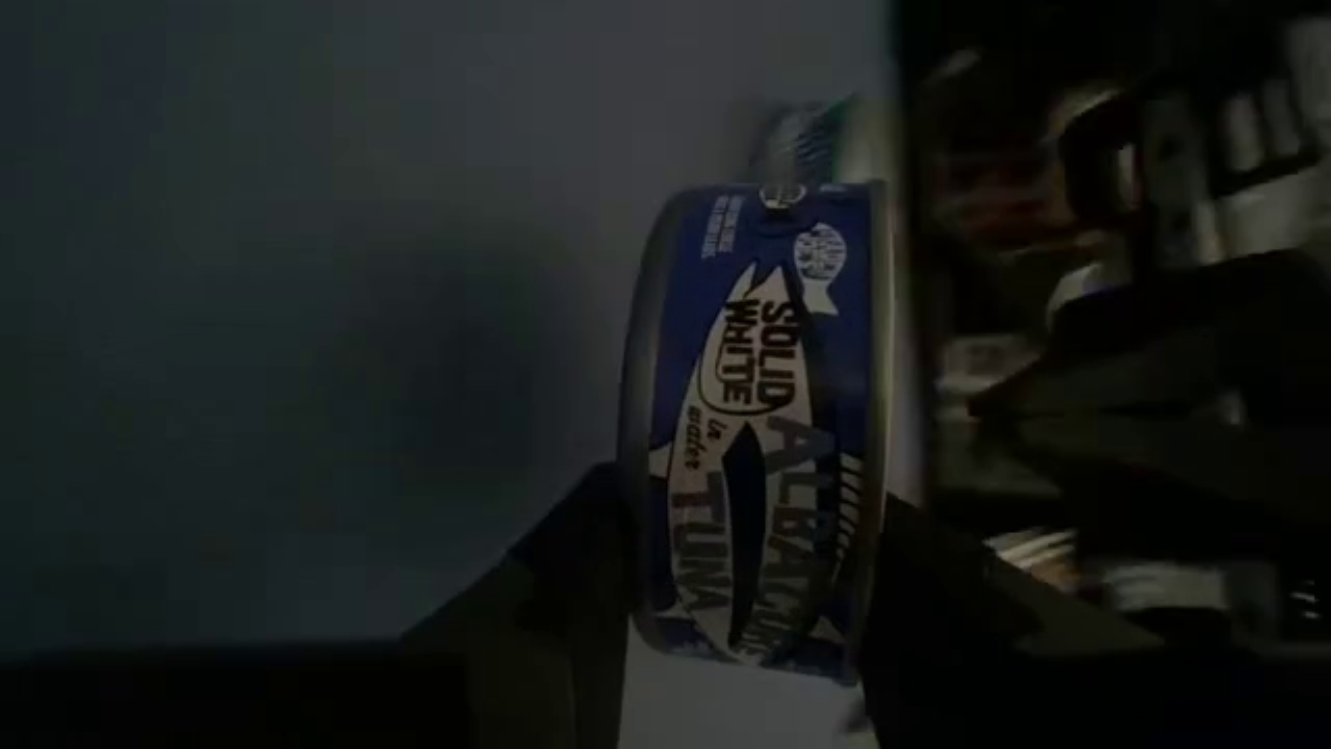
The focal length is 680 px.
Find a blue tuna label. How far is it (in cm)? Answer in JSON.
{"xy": [760, 419], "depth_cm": 8.2}
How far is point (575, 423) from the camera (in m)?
0.166
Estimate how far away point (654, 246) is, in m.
0.091
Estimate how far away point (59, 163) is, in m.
0.081
